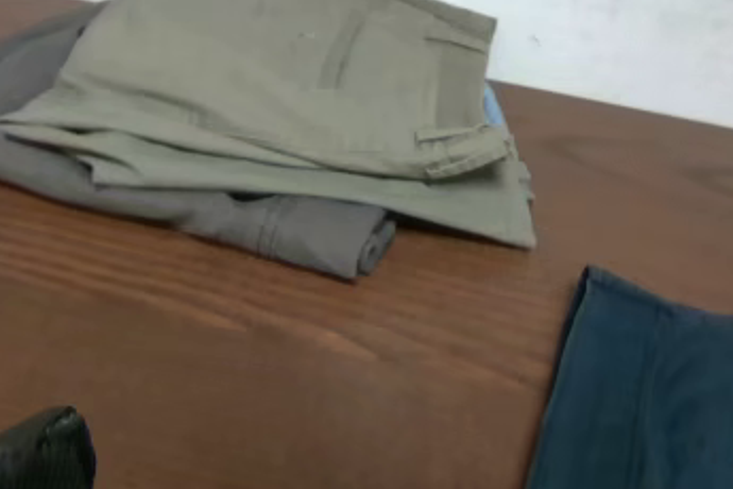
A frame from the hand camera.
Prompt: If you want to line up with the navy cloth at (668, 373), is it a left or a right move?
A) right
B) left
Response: A

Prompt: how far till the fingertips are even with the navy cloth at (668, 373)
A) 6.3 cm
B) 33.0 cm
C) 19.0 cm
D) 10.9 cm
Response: C

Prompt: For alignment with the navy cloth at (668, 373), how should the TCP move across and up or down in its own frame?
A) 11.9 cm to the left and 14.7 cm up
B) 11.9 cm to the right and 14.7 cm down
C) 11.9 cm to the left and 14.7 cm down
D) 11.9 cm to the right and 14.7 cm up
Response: B

